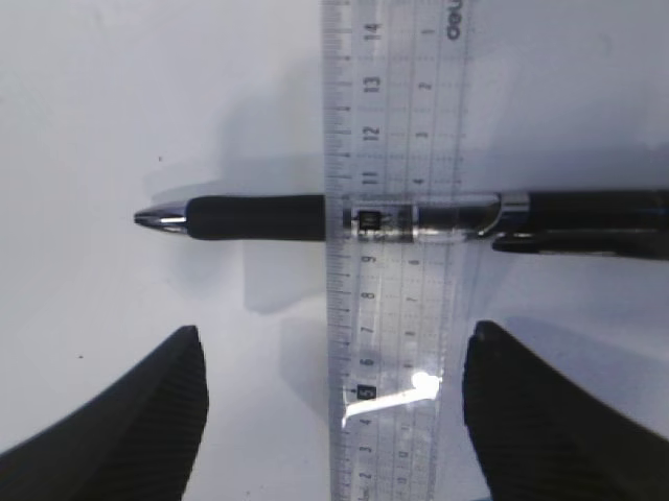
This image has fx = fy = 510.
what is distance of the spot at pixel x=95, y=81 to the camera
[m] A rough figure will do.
Around 0.13 m.
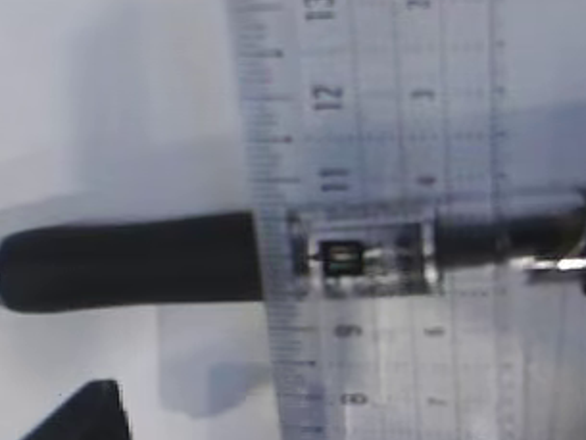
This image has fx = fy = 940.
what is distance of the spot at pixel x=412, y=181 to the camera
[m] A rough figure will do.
Around 0.11 m.
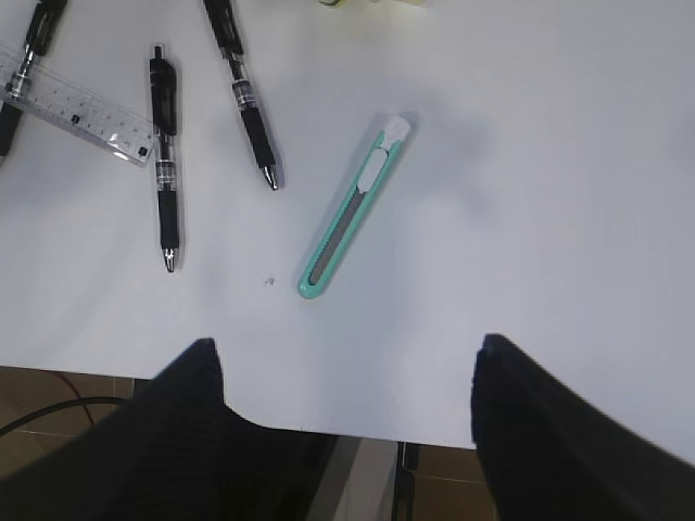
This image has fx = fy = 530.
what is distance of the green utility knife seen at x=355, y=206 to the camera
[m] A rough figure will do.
Around 0.33 m.
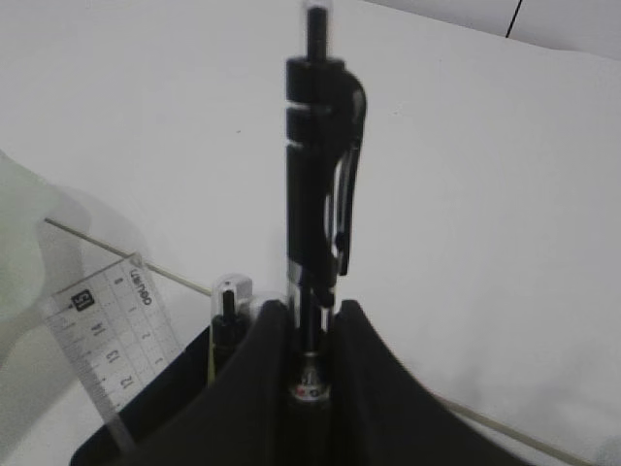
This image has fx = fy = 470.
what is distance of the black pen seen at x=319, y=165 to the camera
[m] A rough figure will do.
Around 0.10 m.
